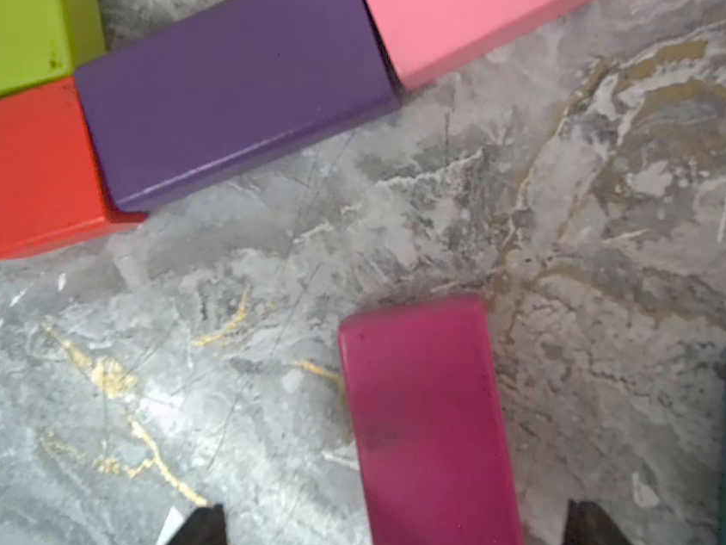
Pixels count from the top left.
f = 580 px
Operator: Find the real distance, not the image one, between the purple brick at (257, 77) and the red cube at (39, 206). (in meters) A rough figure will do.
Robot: Roughly 0.05 m.
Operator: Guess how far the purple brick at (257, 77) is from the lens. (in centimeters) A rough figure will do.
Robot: It's 11 cm away.
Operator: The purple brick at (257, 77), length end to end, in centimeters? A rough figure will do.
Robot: Estimated 6 cm.
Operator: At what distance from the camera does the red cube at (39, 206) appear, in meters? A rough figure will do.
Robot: Looks like 0.12 m.
